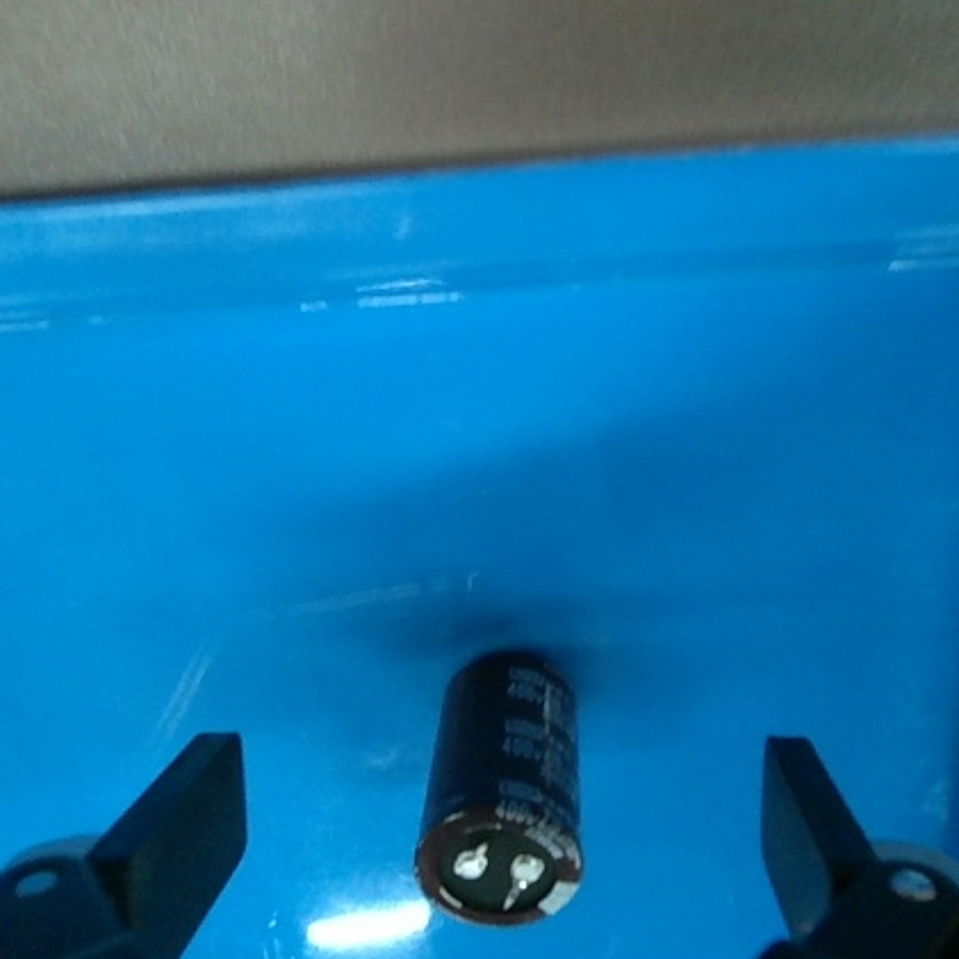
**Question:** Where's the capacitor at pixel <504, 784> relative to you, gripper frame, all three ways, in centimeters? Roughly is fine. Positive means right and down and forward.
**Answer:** [0, -1, -1]

